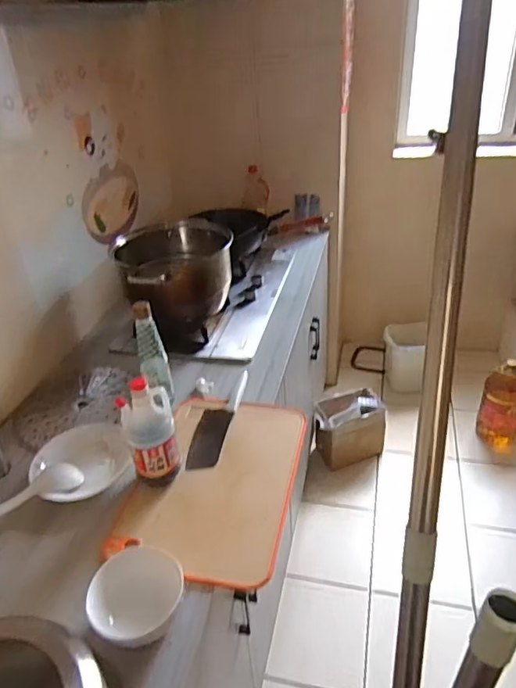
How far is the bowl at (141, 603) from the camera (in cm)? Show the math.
Endpoints: (133, 545), (133, 648)
Actual size: about 14.9 cm
Size in the image = 648 - 545 = 103 px
Focal length: about 500 px
Depth = focal length * actual size / size in the image = 500 * 14.9 / 103 = 72.3 cm
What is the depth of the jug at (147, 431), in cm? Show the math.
Endpoints: (136, 376), (164, 485)
Actual size: about 20.1 cm
Size in the image = sqrt((164 - 136)^2 + (485 - 376)^2) = 113 px
Depth = focal length * actual size / size in the image = 500 * 20.1 / 113 = 88.9 cm
